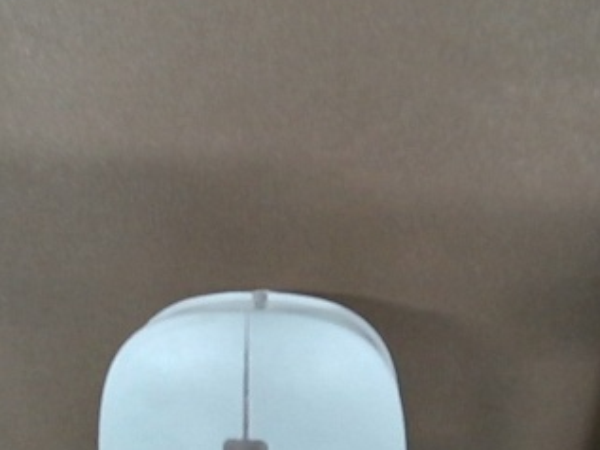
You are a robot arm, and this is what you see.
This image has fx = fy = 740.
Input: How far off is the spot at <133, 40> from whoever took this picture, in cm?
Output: 14.9
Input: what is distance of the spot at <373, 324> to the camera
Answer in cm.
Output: 15.1
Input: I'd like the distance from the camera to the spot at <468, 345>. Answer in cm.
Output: 15.0
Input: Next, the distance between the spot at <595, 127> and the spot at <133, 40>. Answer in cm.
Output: 9.2
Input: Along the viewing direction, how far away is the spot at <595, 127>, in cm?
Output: 14.4
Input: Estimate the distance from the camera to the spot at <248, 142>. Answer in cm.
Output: 14.9
